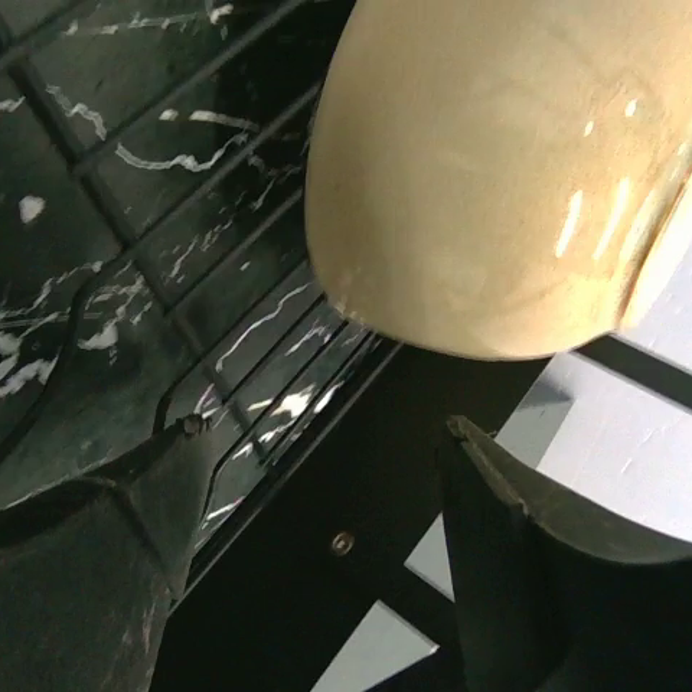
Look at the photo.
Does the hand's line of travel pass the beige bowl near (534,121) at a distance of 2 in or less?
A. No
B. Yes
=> A
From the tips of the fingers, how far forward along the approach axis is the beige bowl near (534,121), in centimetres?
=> 2.4 cm
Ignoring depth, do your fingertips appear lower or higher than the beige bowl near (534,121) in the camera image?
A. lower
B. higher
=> A
